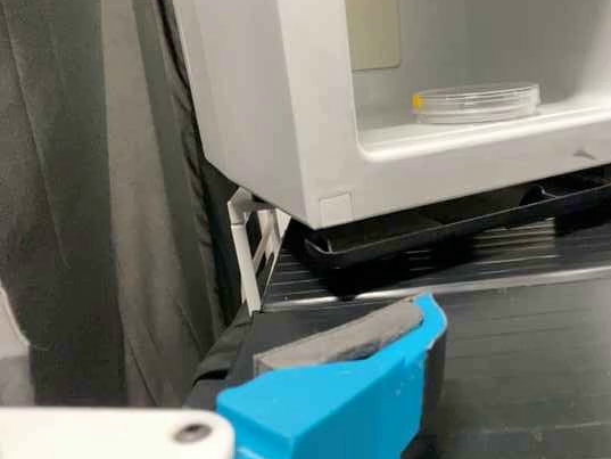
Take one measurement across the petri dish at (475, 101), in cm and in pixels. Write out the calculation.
Real size: about 9.1 cm
Edges: (412, 107), (539, 100)
Apparent size = sqrt((539 - 412)^2 + (107 - 100)^2) = 127 px
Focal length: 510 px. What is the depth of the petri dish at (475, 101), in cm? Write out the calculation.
Distance from the camera = focal length * real size / apparent size = 510 * 9.1 / 127 = 36.5 cm
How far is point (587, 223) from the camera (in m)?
0.354
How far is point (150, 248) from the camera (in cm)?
80.7
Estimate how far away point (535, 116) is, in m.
0.366
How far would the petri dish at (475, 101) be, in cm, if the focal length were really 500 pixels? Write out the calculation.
Distance from the camera = focal length * real size / apparent size = 500 * 9.1 / 127 = 35.8 cm
